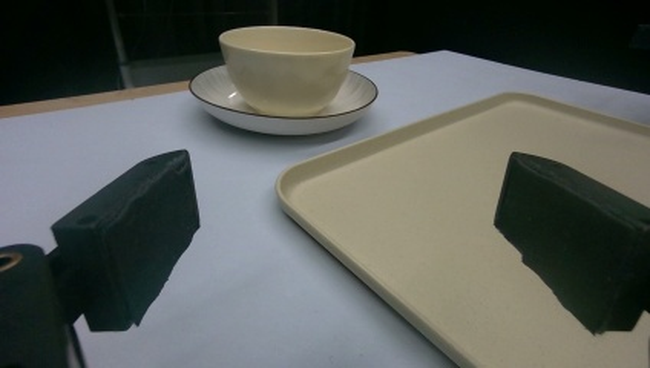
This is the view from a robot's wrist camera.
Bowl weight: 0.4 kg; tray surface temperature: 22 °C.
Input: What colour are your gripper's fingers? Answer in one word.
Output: Black
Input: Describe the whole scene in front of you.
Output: A cream bowl sits on a white plate with a dark rim, on a table with a pale covering. A beige tray with rounded corners lies to the right, partly out of view. My two dark gripper fingers are open in the foreground, and the background is dark.
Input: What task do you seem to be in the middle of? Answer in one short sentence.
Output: I seem to be getting ready to move the bowl or the tray on the table.
Input: How far off is the bowl at 287,65 from whoever took this picture?
Output: About 257 millimetres
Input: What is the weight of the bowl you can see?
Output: 0.4 kg
